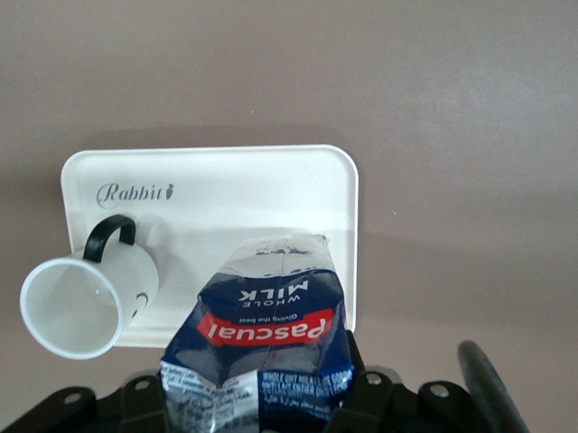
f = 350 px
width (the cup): 3 inches
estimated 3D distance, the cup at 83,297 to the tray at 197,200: 6 inches
